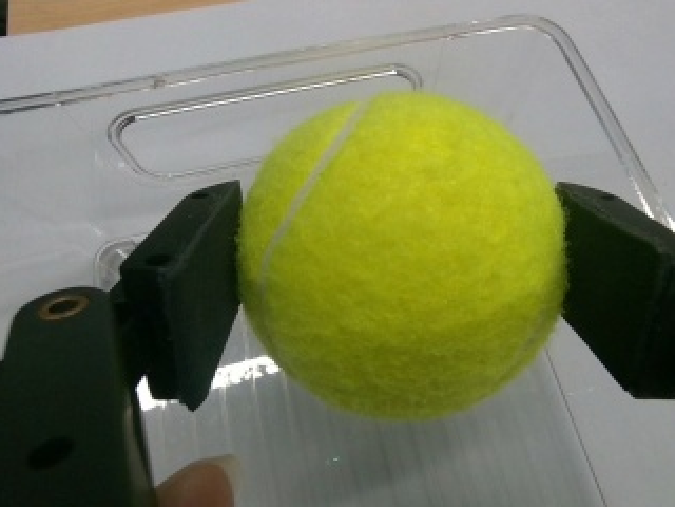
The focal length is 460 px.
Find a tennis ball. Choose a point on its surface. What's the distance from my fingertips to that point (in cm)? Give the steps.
Where the fingertips would meet: at (387, 233), depth ≈ 10.8 cm
Tennis ball: at (401, 258), depth ≈ 7.9 cm
Ahead = object depth - fingertip depth = 7.9 - 10.8 = -2.9 cm
Right of the fingertips ≈ 0.1 cm
Down from the fingertips ≈ 0.6 cm
Straight-line distance = √(ahead² + right² + down²) = √((-2.9)² + 0.1² + 0.6²) = 3.0 cm
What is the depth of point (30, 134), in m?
0.115
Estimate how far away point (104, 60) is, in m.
0.210
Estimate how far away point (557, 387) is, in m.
0.157
